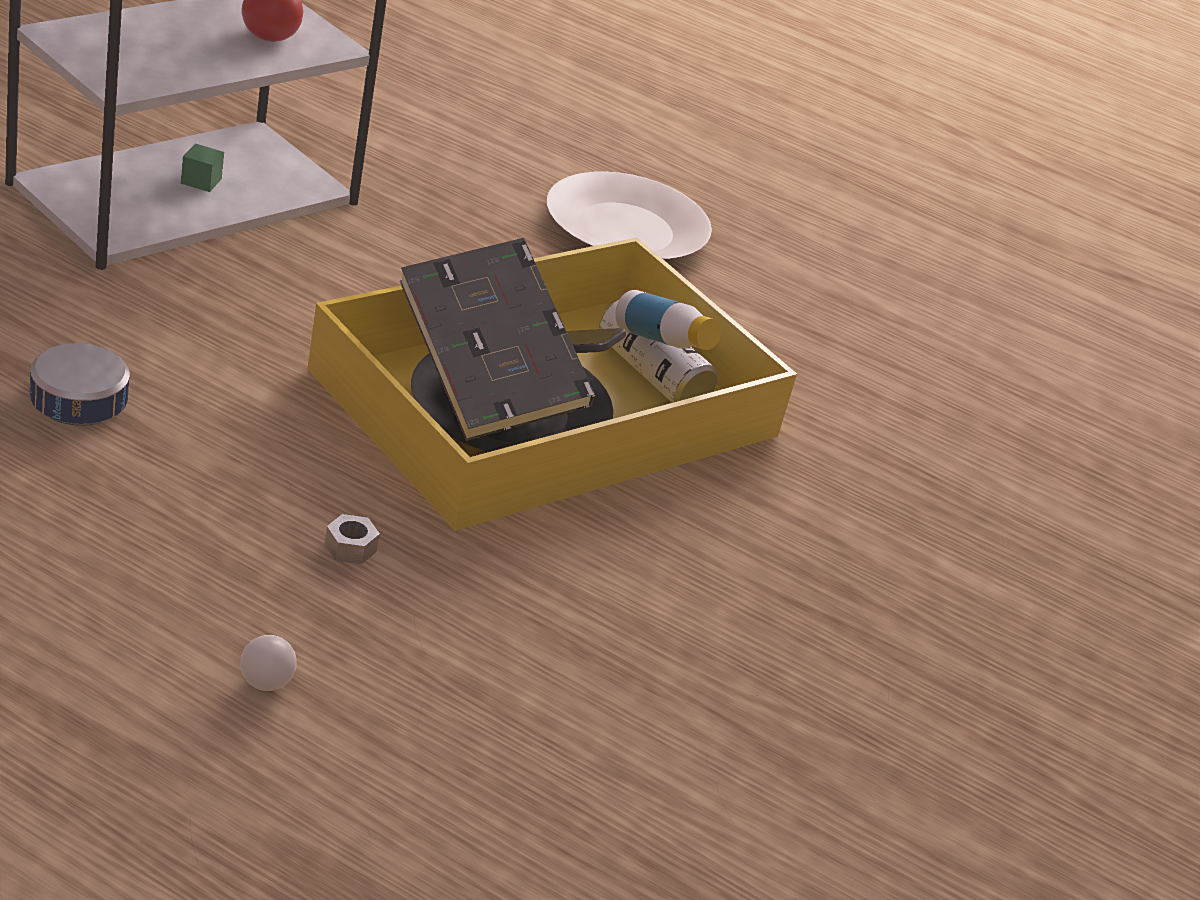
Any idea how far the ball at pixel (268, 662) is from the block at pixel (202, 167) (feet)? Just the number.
2.5

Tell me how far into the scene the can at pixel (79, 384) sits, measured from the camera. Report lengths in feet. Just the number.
5.7

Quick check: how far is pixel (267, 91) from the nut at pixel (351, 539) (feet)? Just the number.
2.4

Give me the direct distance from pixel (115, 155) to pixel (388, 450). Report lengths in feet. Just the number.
1.8

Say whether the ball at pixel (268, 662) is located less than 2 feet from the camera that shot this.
No

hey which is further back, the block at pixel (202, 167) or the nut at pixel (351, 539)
block

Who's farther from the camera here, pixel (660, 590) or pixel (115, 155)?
pixel (115, 155)

